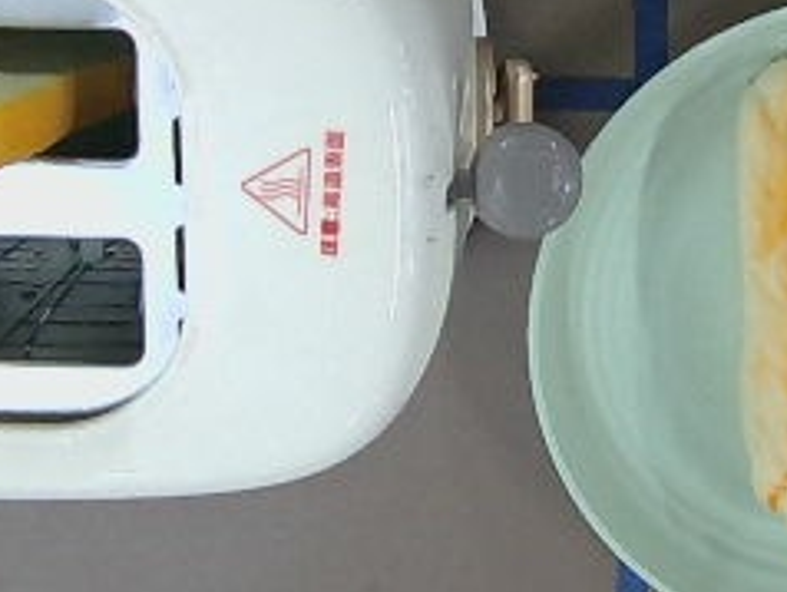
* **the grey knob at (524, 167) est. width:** 2.2 centimeters.
